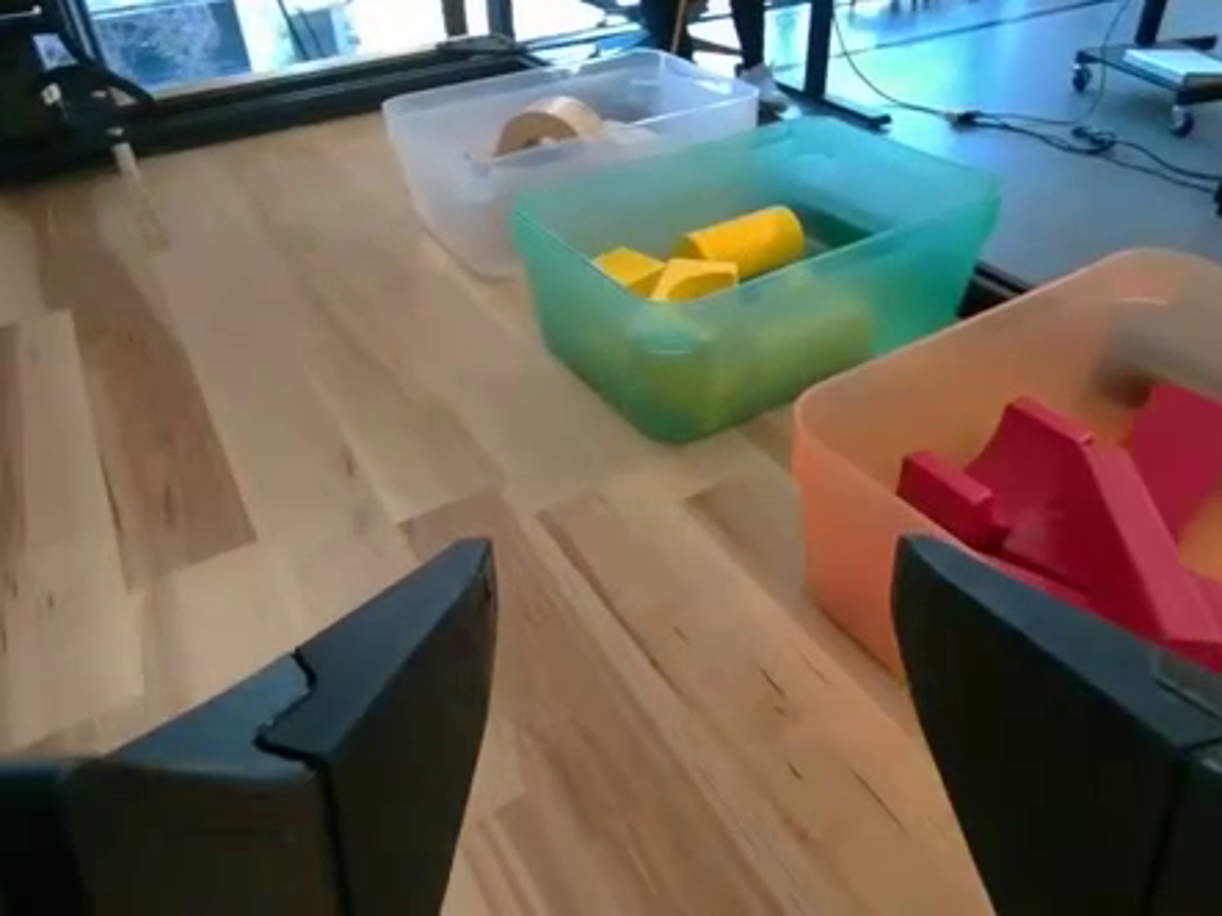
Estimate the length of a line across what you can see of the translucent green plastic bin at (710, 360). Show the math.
Physical size ≈ 19.7 cm
Edges: (545, 334), (997, 201)
Size in pixels = √((997 − 545)² + (334 − 201)²) = 471 px
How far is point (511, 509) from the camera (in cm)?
32.9
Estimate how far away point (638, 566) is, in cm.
30.4
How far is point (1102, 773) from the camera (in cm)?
6.8
